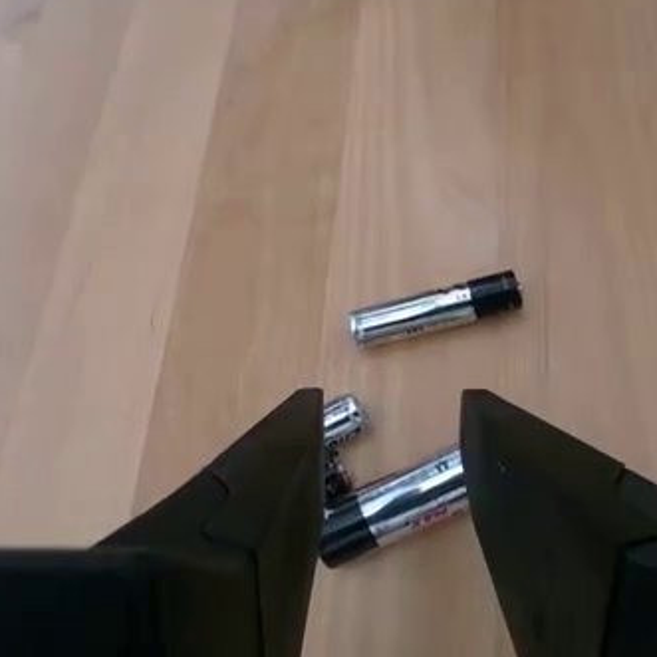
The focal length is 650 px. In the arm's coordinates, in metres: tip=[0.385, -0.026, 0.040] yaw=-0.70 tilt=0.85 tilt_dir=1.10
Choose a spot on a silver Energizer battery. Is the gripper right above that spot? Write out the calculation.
Silver Energizer battery: pixel (407, 501)
Where the gripper would land: (435, 471)
Offset right in the image ≈ -0.006 m
Offset up in the image ≈ -0.005 m
Image right, in the arm's axes = (cos(yaw), sin(yaw)) = (cos(-0.70), sin(-0.70)) = (0.765, -0.644)
Image up, in the arm's axes = (-sin(yaw), cos(yaw)) = (0.644, 0.765)
Move = offset right × image right + offset up × image up = -0.006 × (0.765, -0.644) + (-0.005) × (0.644, 0.765) = (-0.008, 0.000) m
Target = tip + move = (0.385, -0.026) + (-0.008, 0.000) = (0.377, -0.026) m
Length of the move = √((-0.008)² + 0.000²) = 0.008 m
Lined up (within 0.02 m)? 0.008 < 0.02, so yes
